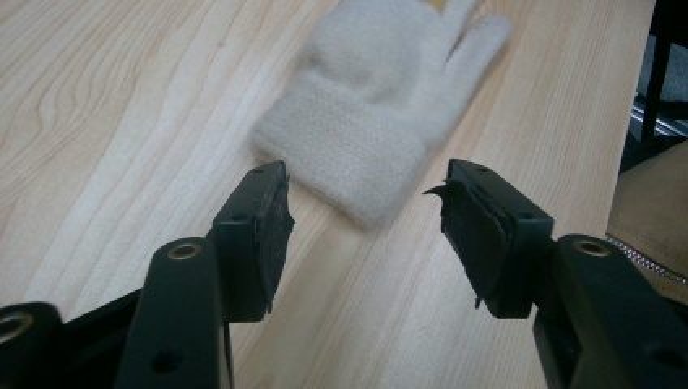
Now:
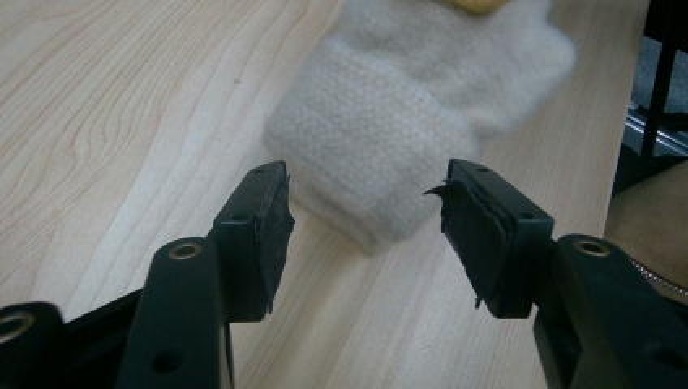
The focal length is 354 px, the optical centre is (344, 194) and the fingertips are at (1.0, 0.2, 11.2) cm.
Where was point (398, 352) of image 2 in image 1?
[391, 333]
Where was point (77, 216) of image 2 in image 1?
[42, 185]
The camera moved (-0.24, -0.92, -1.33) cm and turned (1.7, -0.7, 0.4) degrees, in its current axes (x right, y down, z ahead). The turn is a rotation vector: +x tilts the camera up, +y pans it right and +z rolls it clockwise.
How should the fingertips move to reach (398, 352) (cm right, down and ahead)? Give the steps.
In image 1: (391, 333)
Lens distortion: small
With the camera's turn undone = (391, 333) rotated by (-1.7, 0.7, -0.4) degrees = (397, 345)
Disparity in y = 345 - 352 = -7 px, too small to triangulate
Estimated depth ≈ 16.8 cm
Right of the camera = (x - centre x) · depth / focal length = (398 - 344) · 16.8 / 354 = 2.6 cm
Down from the camera = (y - centre y) · depth / focal length = (352 - 194) · 16.8 / 354 = 7.5 cm
Offset = (right, down, depth) - fingertips = (2.6, 7.5, 16.8) - (1.0, 0.2, 11.2) = (1.6, 7.3, 5.6) cm
Would closing now pinch that exact spot? no
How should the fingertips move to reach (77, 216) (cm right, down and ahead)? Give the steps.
In image 1: (42, 185)
Lens distortion: small
With the camera's turn undone = (42, 185) rotated by (-1.7, 0.7, -0.4) degrees = (49, 198)
Disparity in x = 49 - 77 = -28 px
Pixels from centre = 49 - 344 = -295 px
Depth = (focal length · move right - pixels from centre · move ahead) / disparity = (354 · (-0.24) - (-295) · (-1.33)) / (-28) = (-84.96 - 392.35) / (-28) = -477.31 / (-28) = 17.0 cm
Right of the camera ≈ -13.0 cm
Down from the camera ≈ 1.1 cm
Offset = (right, down, depth) - fingertips = (-13.0, 1.1, 17.0) - (1.0, 0.2, 11.2) = (-14.0, 0.9, 5.8) cm
Would closing now pinch that exact spot? no
